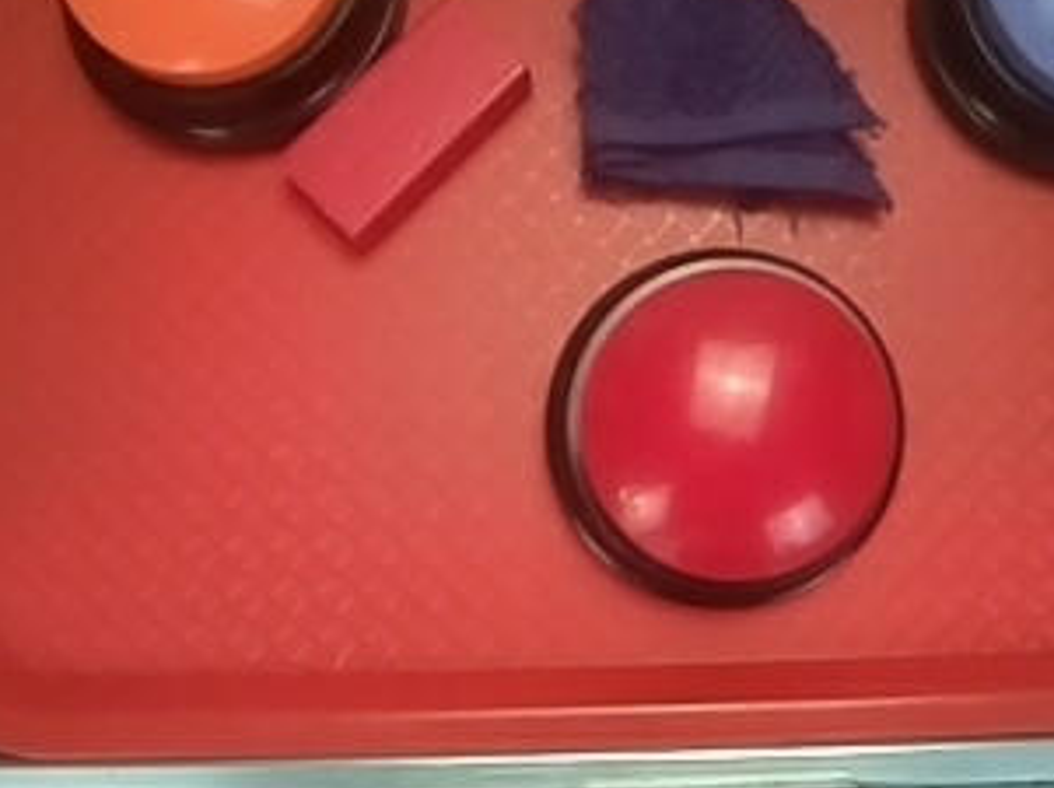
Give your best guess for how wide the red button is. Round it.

About 8 cm

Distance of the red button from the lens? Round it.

About 25 cm

